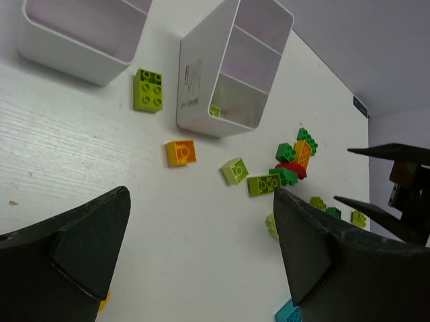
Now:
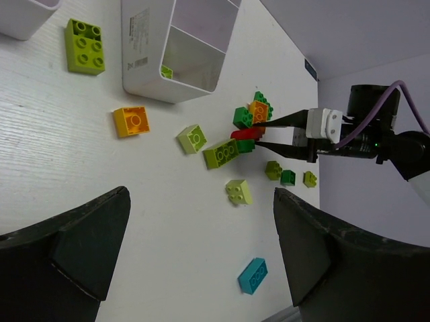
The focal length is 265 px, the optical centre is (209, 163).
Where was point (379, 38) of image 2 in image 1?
out of view
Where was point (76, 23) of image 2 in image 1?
[143, 71]
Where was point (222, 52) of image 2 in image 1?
[265, 93]
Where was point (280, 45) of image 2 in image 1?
[326, 84]
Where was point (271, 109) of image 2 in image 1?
[316, 145]
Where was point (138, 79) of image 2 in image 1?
[189, 116]
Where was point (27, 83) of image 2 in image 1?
[102, 119]
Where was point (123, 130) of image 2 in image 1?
[173, 160]
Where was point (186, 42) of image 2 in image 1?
[232, 85]
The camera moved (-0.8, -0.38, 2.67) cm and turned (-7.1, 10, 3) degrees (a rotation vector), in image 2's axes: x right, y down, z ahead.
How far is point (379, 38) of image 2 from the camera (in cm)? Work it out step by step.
Same point in image 1: out of view, so can't triangulate
Depth ≈ 71.1 cm
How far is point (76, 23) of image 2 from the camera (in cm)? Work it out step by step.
Same point in image 1: (143, 71)
Lens distortion: small
Corrected for the turn = (143, 71) rotated by (7.1, -10, -3) degrees = (79, 30)
Disparity in y = 30 - 23 = 7 px, too small to triangulate
Depth ≈ 26.1 cm
